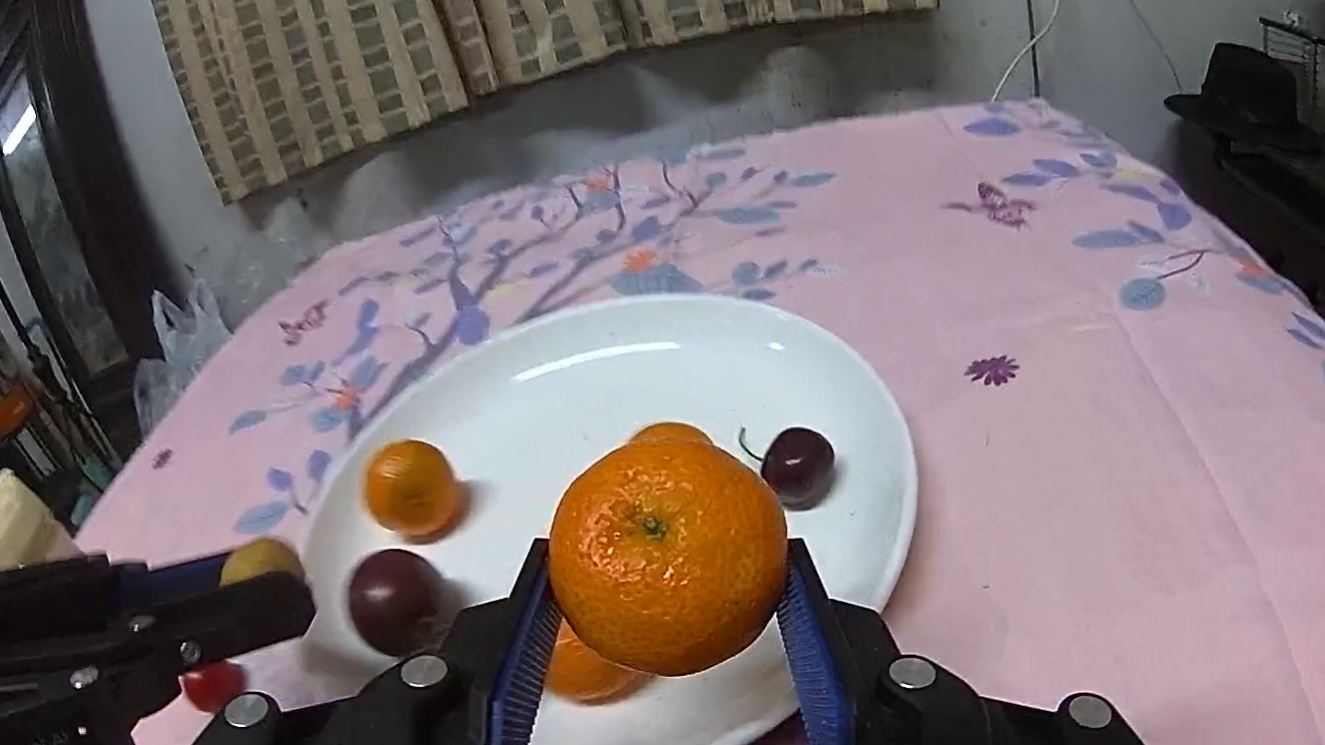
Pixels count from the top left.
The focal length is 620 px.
(1) What would you say the width of the big orange is in millimetres?
Solution: 42mm
(2) If you measured from the camera, would the big orange or the cherry be closer?
Solution: The big orange
(3) Camera-to-pink bed cover range in millimetres?
Solution: 195mm
